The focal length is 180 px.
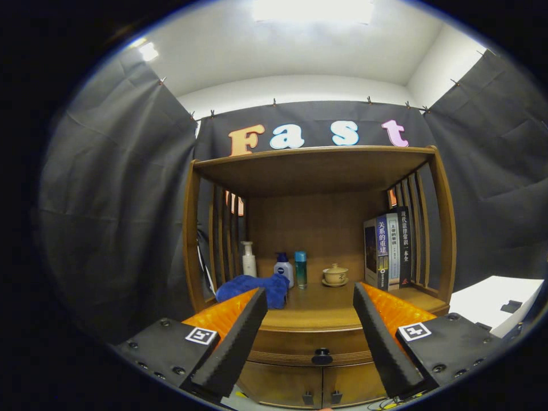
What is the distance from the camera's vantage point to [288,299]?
45.8cm

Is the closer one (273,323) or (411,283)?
(273,323)

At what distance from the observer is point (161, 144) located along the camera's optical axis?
95.7 centimetres

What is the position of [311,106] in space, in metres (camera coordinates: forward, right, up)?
(1.295, 0.271, 0.948)

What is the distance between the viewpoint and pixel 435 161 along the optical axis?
286mm

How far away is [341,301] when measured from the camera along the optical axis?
1.314 ft

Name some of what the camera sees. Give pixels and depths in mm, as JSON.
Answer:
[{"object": "lidded teacup", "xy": [335, 274], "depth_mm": 530}, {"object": "counter", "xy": [315, 313], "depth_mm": 349}, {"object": "wooden cabinet", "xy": [315, 170], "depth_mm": 449}]

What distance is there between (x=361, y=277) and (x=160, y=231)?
41.03 inches

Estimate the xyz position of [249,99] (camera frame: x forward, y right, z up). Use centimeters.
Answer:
(154.5, -31.0, 120.8)

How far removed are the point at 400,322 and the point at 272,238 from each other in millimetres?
653

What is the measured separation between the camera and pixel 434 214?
0.779 metres

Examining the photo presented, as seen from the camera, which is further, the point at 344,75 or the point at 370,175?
the point at 344,75

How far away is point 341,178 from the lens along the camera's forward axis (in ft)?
1.639

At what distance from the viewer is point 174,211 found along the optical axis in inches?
41.72

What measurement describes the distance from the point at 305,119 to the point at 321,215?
101.4cm

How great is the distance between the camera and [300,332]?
26.7cm

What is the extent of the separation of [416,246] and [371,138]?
1.059 meters

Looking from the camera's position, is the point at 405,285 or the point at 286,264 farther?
the point at 286,264
